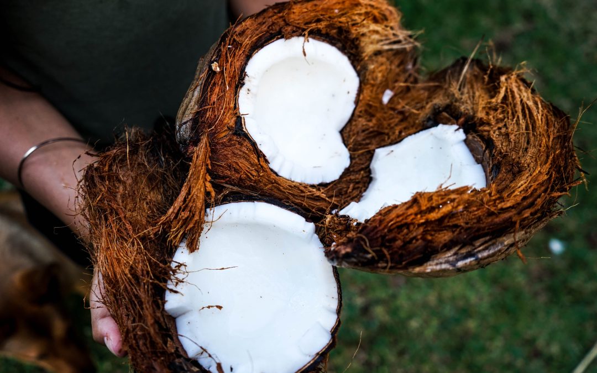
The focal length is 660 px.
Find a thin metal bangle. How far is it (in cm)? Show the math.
Pixel: (37, 147)
Edges: (16, 169), (82, 138)
Span in the image = √((82 − 16)² + (169 − 138)²) = 73 px
Physical span ≈ 5.3 cm
Distance = focal length × physical span ÷ span in the image = 660 × 5.3 ÷ 73 = 47.9 cm
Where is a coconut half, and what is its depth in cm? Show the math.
Pixel: (299, 106)
Edges: (291, 37), (311, 183)
Span in the image = √((311 − 291)² + (183 − 37)²) = 147 px
Physical span ≈ 10.6 cm
Distance = focal length × physical span ÷ span in the image = 660 × 10.6 ÷ 147 = 47.6 cm
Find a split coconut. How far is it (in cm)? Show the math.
Pixel: (255, 292)
Edges: (219, 206), (288, 371)
Span in the image = √((288 − 219)² + (371 − 206)²) = 179 px
Physical span ≈ 11.9 cm
Distance = focal length × physical span ÷ span in the image = 660 × 11.9 ÷ 179 = 43.9 cm
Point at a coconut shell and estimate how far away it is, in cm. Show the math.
Pixel: (460, 213)
Edges: (380, 271), (546, 103)
Span in the image = √((546 − 380)² + (271 − 103)²) = 236 px
Physical span ≈ 15.6 cm
Distance = focal length × physical span ÷ span in the image = 660 × 15.6 ÷ 236 = 43.6 cm
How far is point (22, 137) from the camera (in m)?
0.48
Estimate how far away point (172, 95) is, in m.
0.56
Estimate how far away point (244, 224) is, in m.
0.44
